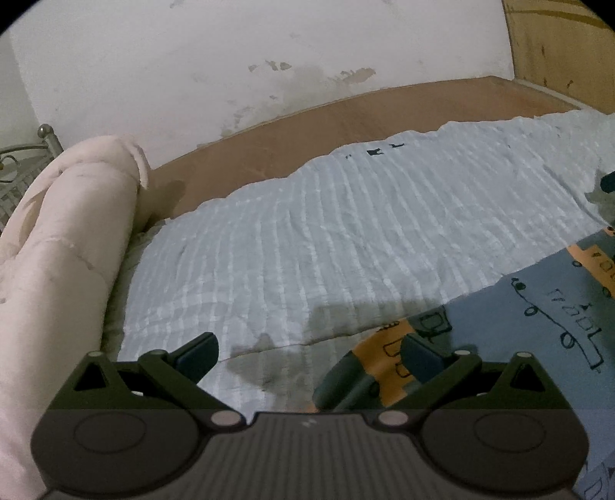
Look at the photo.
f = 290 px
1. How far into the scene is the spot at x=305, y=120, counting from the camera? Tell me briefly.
Looks like 0.854 m.
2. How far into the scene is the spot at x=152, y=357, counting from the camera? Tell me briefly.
Looks like 0.088 m.
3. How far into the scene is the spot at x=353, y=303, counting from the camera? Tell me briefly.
Looks like 0.215 m.
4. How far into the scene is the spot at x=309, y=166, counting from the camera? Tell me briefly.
Looks like 0.425 m.
